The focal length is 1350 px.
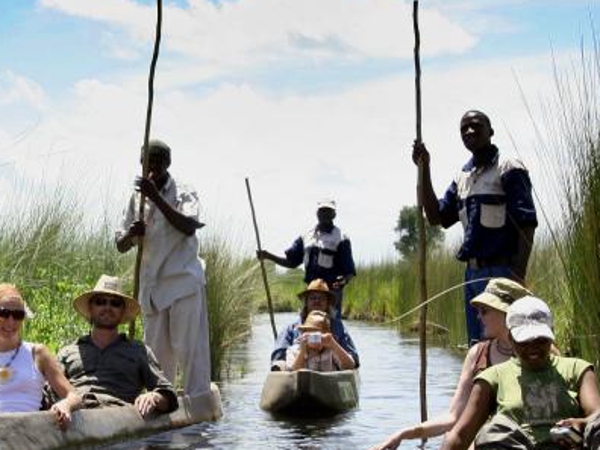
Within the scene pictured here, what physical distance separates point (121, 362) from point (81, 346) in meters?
0.33

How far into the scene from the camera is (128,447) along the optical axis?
9634 mm

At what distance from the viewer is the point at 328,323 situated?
13.3 meters

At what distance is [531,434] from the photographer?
19.9 feet

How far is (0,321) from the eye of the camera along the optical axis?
27.4 feet

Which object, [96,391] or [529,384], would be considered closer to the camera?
[529,384]

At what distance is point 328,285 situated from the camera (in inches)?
548

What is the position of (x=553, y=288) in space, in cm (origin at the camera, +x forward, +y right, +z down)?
(1305, 242, 61)

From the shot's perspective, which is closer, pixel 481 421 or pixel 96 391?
pixel 481 421

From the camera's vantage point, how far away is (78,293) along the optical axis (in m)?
14.3

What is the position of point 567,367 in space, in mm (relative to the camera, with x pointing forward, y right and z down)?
(6209, 1213, 648)

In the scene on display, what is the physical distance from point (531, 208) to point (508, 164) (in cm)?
33

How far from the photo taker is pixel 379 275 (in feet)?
103

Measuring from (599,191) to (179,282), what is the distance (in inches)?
160

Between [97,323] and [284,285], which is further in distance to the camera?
[284,285]

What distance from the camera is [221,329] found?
16.5m

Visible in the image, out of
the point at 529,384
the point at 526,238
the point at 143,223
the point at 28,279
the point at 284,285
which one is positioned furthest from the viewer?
the point at 284,285

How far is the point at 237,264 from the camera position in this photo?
742 inches

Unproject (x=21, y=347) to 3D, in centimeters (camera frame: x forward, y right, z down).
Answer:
(858, -178, 79)

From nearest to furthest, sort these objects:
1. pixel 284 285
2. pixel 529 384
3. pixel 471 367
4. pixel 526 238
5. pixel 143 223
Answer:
1. pixel 529 384
2. pixel 471 367
3. pixel 526 238
4. pixel 143 223
5. pixel 284 285

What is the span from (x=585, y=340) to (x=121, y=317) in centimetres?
342

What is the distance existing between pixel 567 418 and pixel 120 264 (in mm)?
11494

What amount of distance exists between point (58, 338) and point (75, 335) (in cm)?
65
